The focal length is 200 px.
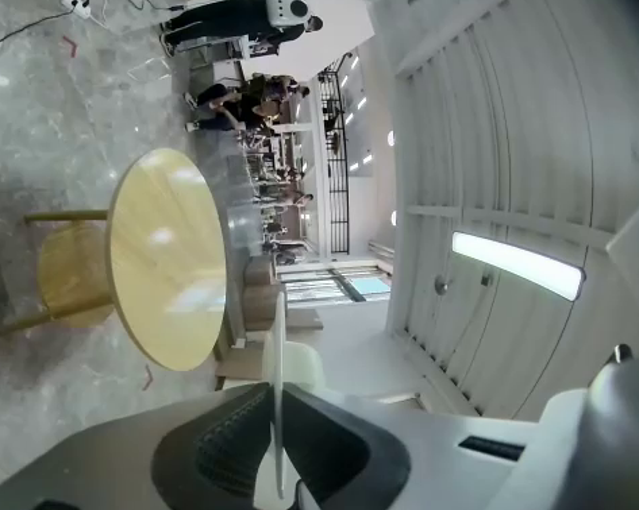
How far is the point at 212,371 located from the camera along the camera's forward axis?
1883mm

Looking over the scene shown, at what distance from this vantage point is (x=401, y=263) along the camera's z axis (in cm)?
282.4

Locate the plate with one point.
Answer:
(277, 383)

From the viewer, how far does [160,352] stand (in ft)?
0.897

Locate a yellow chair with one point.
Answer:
[70,271]

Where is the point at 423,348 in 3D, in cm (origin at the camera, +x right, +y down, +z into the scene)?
(147.6, 123.0, 256.2)

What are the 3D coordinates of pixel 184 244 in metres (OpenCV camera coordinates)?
(-0.333, -0.034, 0.440)

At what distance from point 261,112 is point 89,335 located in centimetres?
268.7

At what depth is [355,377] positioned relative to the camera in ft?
7.341

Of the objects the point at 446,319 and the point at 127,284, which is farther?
the point at 446,319

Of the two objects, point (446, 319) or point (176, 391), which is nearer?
point (176, 391)

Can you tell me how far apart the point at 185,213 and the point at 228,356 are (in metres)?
2.443

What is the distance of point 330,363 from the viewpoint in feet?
8.029

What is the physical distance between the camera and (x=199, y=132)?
2053 millimetres

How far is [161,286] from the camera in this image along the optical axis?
0.323 metres

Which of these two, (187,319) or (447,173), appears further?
(447,173)

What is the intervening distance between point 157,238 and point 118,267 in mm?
128

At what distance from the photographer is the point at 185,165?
0.465 m

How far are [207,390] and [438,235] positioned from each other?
315.5 centimetres

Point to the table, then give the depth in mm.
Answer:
(168, 257), 361 mm
